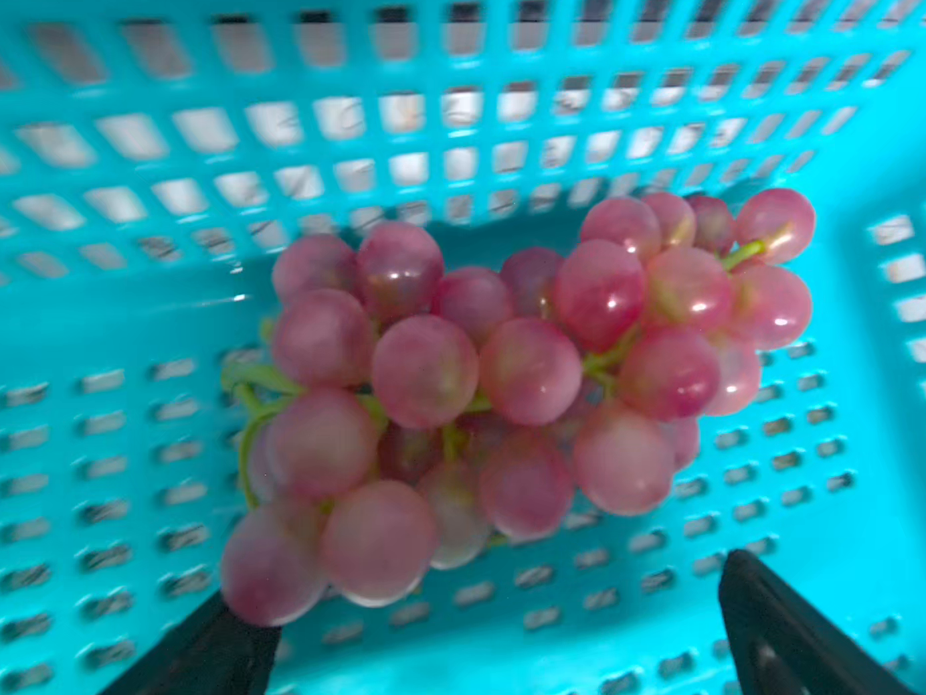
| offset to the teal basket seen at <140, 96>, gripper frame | 6.2 cm to the left, 8.6 cm up and 2.1 cm forward. |
